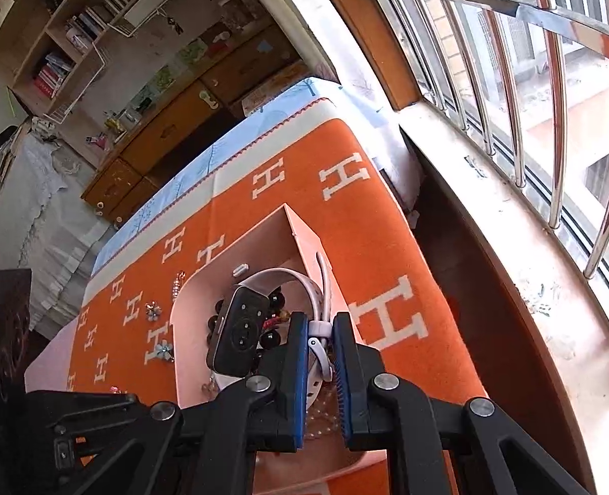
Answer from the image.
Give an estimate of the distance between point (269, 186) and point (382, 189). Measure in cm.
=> 14.3cm.
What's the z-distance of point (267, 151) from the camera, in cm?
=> 39.7cm.
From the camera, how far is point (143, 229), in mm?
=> 534mm.
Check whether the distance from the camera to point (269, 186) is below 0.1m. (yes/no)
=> No.
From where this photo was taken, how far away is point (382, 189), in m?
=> 0.254m.
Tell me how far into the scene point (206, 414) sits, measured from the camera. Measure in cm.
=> 7.3cm.
